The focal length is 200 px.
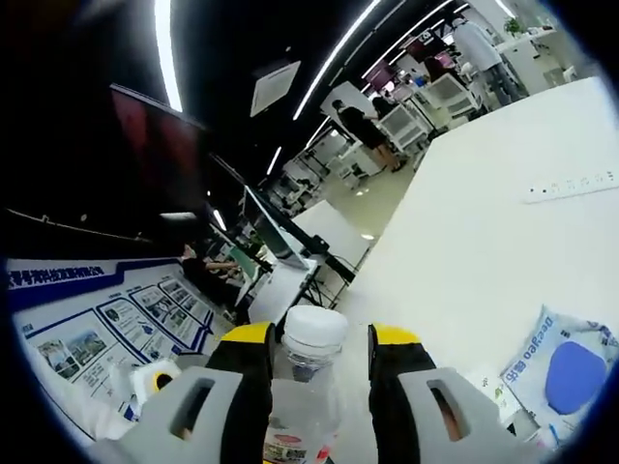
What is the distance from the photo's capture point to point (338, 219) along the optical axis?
6.861ft

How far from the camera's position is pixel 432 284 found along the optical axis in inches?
13.63

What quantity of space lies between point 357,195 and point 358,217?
3.412 feet

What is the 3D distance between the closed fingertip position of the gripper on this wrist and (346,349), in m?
0.339

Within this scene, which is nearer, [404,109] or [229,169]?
[229,169]

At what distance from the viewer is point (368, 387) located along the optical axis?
28.1 cm

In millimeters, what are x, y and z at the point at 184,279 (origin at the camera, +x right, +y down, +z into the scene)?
(-3161, 1044, 3943)

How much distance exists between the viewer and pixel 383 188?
128.44 inches

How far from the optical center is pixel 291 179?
513.9 cm

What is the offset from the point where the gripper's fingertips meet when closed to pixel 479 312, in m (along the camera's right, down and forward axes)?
(0.233, 0.063, 0.095)

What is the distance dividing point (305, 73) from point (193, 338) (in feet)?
16.572

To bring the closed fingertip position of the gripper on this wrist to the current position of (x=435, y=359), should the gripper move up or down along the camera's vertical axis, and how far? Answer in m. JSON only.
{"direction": "down", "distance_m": 0.133}

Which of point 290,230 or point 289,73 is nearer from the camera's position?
point 290,230

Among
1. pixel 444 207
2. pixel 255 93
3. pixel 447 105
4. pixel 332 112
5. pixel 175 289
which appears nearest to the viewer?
pixel 444 207

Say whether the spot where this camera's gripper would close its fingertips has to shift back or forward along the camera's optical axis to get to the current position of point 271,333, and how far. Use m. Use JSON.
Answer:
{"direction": "back", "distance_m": 0.033}

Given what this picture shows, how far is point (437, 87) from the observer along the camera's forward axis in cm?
158.3

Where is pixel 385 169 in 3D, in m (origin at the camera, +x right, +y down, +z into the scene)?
(1.368, -1.357, 3.900)

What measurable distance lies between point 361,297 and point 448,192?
0.384 m

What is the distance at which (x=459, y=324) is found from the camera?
239 mm

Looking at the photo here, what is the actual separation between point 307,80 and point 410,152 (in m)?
2.741

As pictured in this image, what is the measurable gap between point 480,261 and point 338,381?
0.362 meters

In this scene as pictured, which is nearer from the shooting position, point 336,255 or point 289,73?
point 336,255

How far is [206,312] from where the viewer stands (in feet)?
11.195

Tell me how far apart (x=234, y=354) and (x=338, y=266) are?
0.627 meters

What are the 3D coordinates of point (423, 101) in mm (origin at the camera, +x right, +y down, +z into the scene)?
(2482, -3188, 3625)

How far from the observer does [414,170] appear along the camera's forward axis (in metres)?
2.731

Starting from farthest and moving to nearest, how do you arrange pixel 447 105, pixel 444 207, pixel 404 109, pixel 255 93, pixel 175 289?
pixel 175 289 → pixel 255 93 → pixel 404 109 → pixel 447 105 → pixel 444 207
